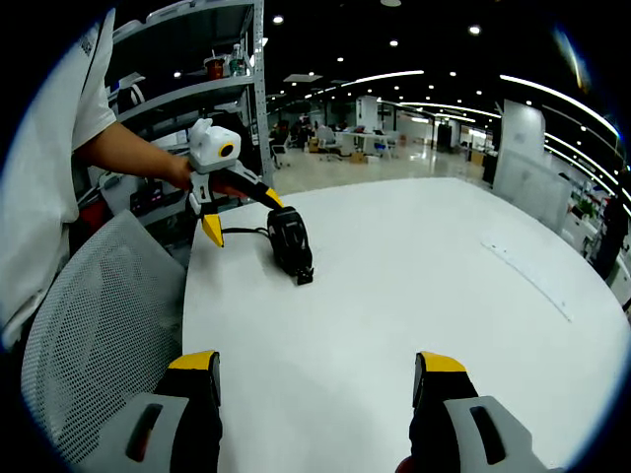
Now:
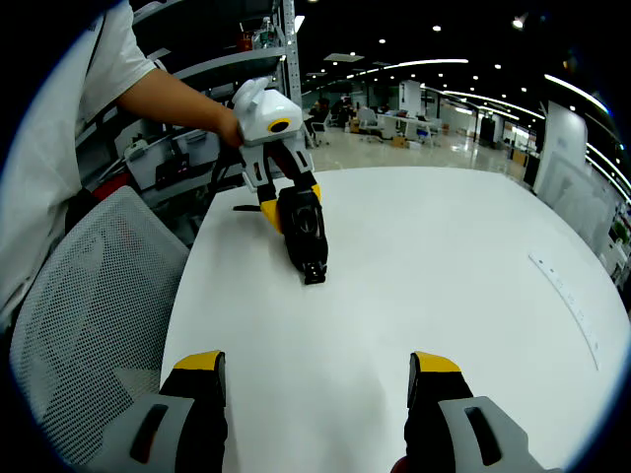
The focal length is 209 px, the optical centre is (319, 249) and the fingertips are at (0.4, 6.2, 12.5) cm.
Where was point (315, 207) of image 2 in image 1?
[300, 223]
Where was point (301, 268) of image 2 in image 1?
[292, 273]
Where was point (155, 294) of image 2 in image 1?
[160, 310]
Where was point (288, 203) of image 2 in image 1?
[275, 222]
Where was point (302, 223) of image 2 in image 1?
[291, 235]
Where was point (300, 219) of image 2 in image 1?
[289, 232]
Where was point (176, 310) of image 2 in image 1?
[185, 322]
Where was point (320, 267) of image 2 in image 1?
[308, 270]
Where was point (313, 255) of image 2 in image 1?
[300, 263]
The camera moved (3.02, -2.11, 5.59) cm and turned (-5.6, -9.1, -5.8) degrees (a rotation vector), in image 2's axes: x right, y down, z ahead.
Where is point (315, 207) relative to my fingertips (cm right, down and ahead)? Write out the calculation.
Same point in image 1: (300, 223)
Lens distortion: small
Without the rotation = (300, 223) rotated by (5.6, 9.1, 5.8) degrees = (337, 202)
Shift in x = 337 − 315 = 22 px
Pixels from centre = 337 − 319 = 18 px
Depth = (focal length × move right − pixels from centre × move ahead) ÷ shift = (209 × 3.02 − 18 × 5.59) ÷ 22 = (631.18 − 100.62) ÷ 22 = 530.56 ÷ 22 = 24.1 cm
Right of the camera = (x − centre x) × depth ÷ focal length = (315 − 319) × 24.1 ÷ 209 = -0.5 cm
Down from the camera = (y − centre y) × depth ÷ focal length = (207 − 249) × 24.1 ÷ 209 = -4.8 cm
Offset = (right, down, depth) − fingertips = (-0.5, -4.8, 24.1) − (0.4, 6.2, 12.5) = (-0.9, -11.0, 11.6) cm
Would closing now pinch that exact spot? no
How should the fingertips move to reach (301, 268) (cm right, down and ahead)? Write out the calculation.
Same point in image 1: (292, 273)
Lens distortion: small
Without the rotation = (292, 273) rotated by (5.6, 9.1, 5.8) degrees = (324, 251)
Shift in x = 324 − 301 = 23 px
Pixels from centre = 324 − 319 = 5 px
Depth = (focal length × move right − pixels from centre × move ahead) ÷ shift = (209 × 3.02 − 5 × 5.59) ÷ 23 = (631.18 − 27.95) ÷ 23 = 603.23 ÷ 23 = 26.2 cm
Right of the camera = (x − centre x) × depth ÷ focal length = (301 − 319) × 26.2 ÷ 209 = -2.3 cm
Down from the camera = (y − centre y) × depth ÷ focal length = (268 − 249) × 26.2 ÷ 209 = 2.4 cm
Offset = (right, down, depth) − fingertips = (-2.3, 2.4, 26.2) − (0.4, 6.2, 12.5) = (-2.7, -3.8, 13.7) cm
Would closing now pinch that exact spot? no
